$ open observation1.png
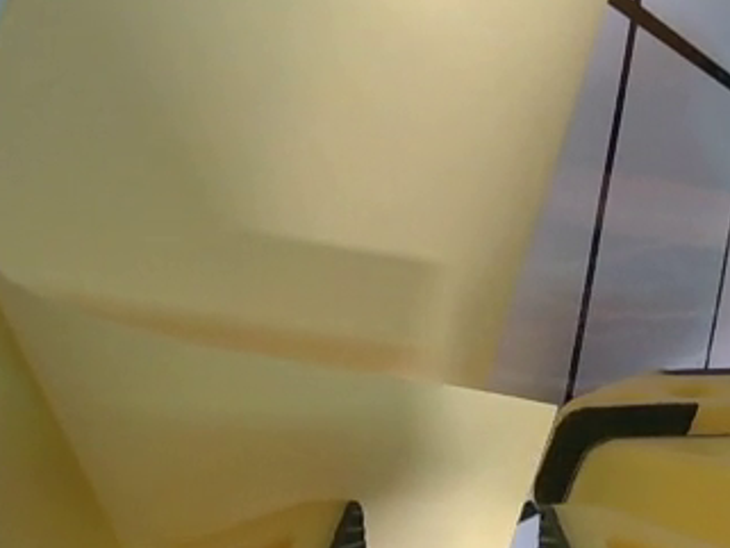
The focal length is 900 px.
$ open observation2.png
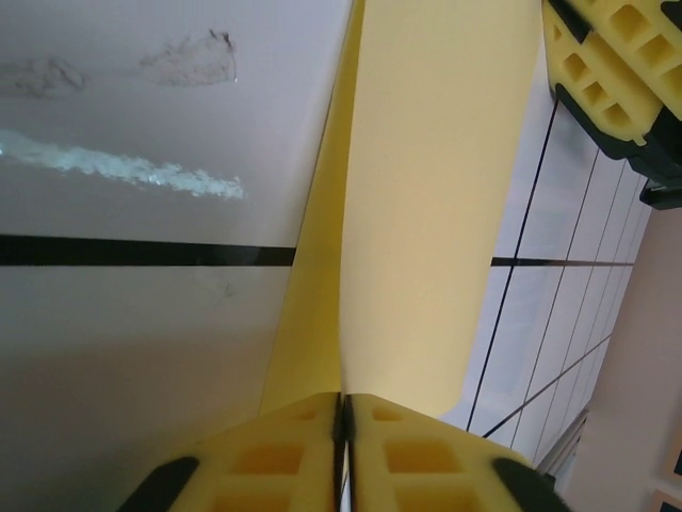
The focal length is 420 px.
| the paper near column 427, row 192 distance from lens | 0.12 meters. |
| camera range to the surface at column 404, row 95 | 0.10 meters. |
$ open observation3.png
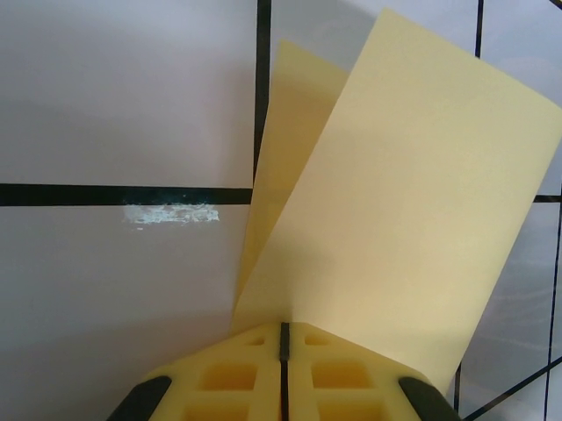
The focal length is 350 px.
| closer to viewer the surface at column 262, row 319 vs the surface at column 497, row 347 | The surface at column 262, row 319. |
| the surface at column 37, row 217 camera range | 0.06 meters. |
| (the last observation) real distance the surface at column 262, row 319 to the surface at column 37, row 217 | 0.06 meters. |
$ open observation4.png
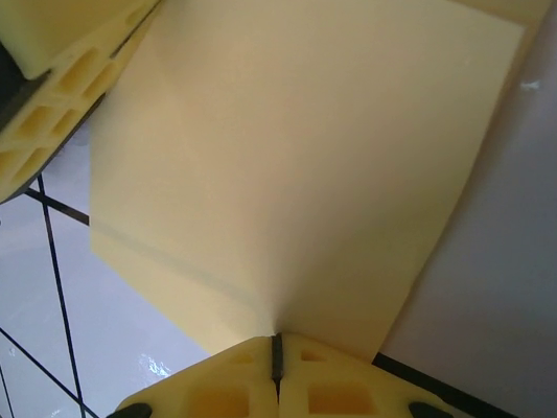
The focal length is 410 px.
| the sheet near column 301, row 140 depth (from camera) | 0.08 meters. |
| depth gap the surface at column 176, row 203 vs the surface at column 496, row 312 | 0.04 meters. |
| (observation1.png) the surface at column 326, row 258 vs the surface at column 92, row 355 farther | The surface at column 326, row 258. |
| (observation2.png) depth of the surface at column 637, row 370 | 0.58 meters. |
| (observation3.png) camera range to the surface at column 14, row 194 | 0.06 meters. |
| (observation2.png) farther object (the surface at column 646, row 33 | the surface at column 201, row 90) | The surface at column 646, row 33. |
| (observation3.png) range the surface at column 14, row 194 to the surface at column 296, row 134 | 0.06 meters. |
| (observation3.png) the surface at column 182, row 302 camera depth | 0.08 meters. |
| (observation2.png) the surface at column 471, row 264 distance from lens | 0.16 meters. |
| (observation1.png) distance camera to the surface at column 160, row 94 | 0.09 meters. |
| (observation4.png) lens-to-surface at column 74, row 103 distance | 0.08 meters. |
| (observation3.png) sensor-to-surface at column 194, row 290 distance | 0.08 meters. |
